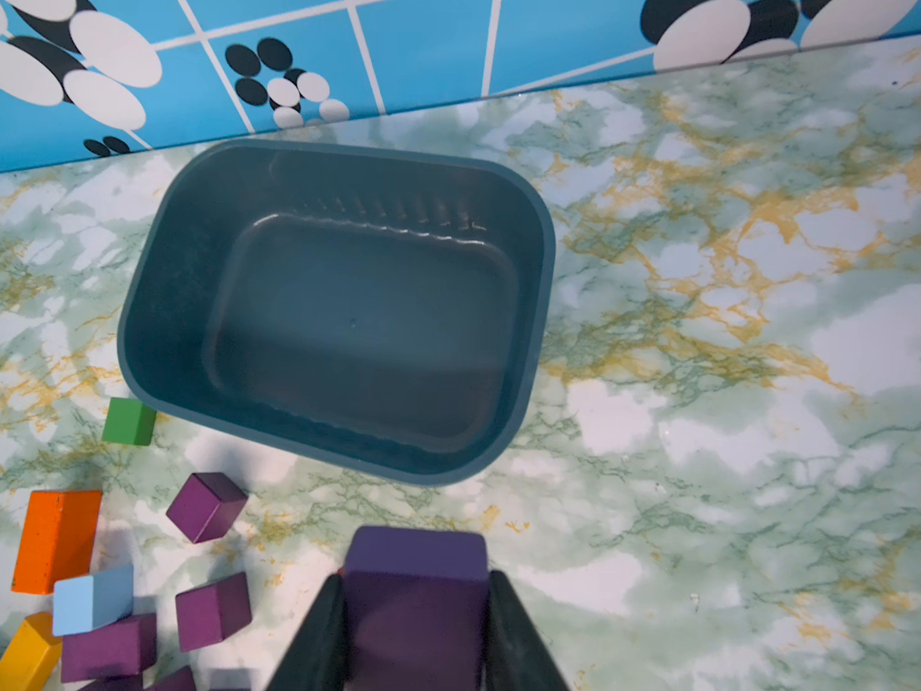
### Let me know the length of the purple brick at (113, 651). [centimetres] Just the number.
5.8

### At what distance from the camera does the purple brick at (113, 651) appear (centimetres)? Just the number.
26.0

